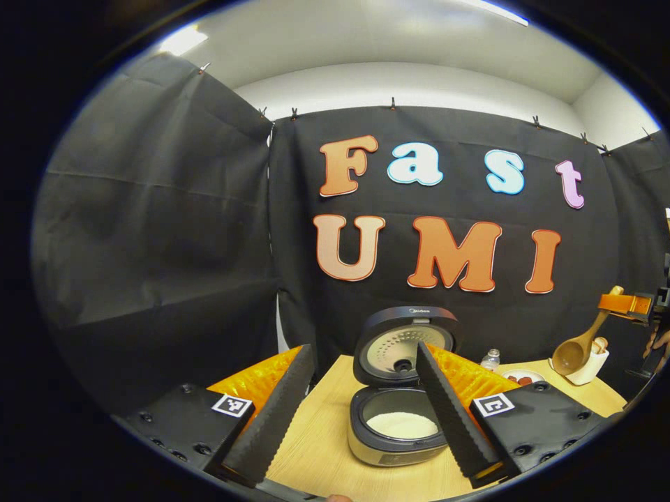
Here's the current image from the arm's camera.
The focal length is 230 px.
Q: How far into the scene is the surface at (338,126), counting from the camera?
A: around 87.0 centimetres
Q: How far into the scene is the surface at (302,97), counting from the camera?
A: around 95.0 centimetres
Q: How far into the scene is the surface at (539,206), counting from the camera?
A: around 59.0 centimetres
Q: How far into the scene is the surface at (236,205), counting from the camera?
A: around 78.8 centimetres
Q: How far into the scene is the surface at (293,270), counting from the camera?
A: around 96.1 centimetres
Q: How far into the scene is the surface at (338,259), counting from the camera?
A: around 86.6 centimetres
